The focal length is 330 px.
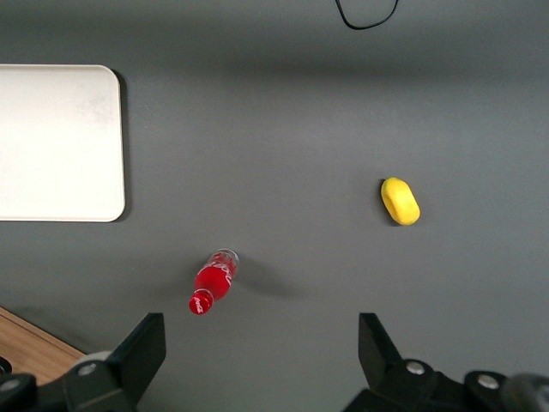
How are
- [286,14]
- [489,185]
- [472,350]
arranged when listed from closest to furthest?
[286,14], [489,185], [472,350]

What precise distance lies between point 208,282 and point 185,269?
0.535ft

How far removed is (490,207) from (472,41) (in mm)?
289

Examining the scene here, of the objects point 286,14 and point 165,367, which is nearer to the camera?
point 286,14

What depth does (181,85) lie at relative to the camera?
0.566 m

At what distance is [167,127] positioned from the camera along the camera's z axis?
57.5cm

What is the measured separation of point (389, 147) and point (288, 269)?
0.924 ft

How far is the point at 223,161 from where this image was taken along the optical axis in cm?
58.3

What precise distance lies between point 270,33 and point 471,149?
1.322ft

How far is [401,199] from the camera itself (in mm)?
537

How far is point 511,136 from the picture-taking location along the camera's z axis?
57.6cm

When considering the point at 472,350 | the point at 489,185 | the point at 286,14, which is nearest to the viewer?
the point at 286,14

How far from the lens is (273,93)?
0.568 m

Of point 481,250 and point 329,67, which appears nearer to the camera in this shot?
point 329,67

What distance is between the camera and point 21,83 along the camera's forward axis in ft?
1.856

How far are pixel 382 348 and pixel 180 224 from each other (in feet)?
1.748

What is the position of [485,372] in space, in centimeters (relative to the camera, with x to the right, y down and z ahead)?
(5.7, 4.6, 9.0)

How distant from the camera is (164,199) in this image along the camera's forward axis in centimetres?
59.2

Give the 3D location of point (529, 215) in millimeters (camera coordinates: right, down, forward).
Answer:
(456, 16, 594)

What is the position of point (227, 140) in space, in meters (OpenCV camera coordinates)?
(-0.089, -0.115, 0.578)

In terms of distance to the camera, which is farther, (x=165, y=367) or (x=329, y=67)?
(x=165, y=367)

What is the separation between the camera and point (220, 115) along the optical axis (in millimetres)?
573

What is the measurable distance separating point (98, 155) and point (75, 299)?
0.897ft
